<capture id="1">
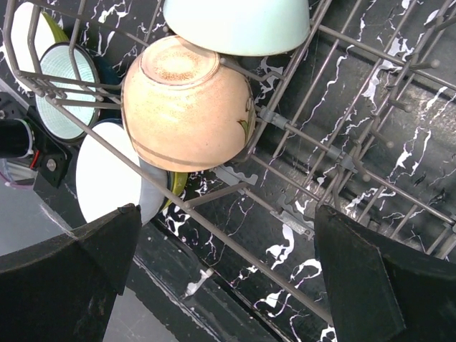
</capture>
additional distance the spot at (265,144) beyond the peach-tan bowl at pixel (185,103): 0.125 meters
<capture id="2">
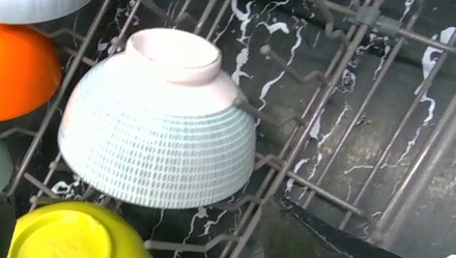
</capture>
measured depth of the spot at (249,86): 0.356 meters
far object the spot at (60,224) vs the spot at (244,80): the spot at (244,80)
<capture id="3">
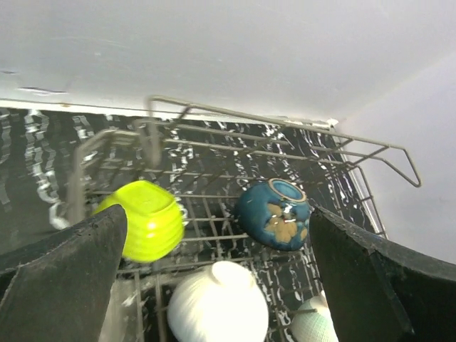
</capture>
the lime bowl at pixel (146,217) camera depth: 0.329 meters
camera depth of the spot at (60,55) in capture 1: 0.382 meters
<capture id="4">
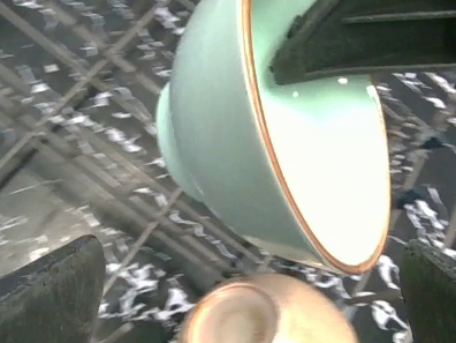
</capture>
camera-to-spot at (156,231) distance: 0.410 meters
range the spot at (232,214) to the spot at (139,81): 0.317 meters
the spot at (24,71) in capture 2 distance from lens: 0.299 meters
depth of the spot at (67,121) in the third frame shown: 0.454 meters
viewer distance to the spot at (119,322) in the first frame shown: 0.497 meters
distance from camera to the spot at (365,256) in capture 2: 0.095 meters
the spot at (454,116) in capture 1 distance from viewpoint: 0.259 meters
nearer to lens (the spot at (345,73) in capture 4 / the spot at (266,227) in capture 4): the spot at (266,227) in capture 4
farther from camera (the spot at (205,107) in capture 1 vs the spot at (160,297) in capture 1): the spot at (160,297) in capture 1
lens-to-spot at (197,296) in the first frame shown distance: 0.418 meters
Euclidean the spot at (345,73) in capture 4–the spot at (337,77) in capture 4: 0.004 meters
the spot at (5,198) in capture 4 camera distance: 0.378 meters
